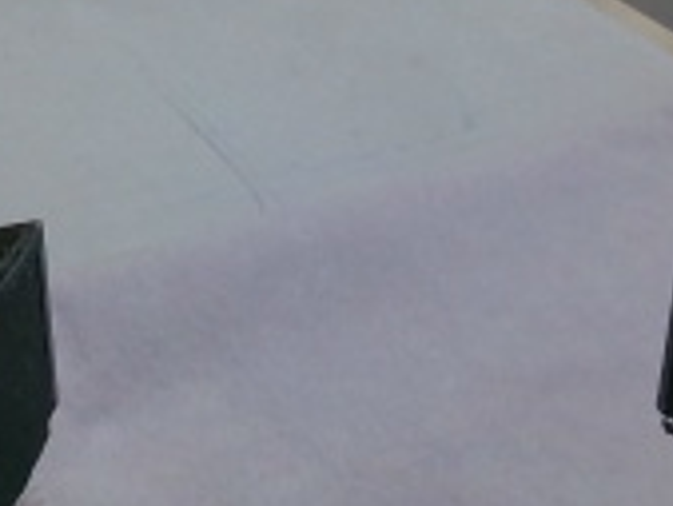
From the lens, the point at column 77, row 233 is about 23.2 centimetres away.
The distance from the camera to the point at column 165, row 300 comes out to 22.3 centimetres.
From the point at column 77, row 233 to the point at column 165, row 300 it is 3.3 centimetres.
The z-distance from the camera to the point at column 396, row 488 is 20.2 centimetres.
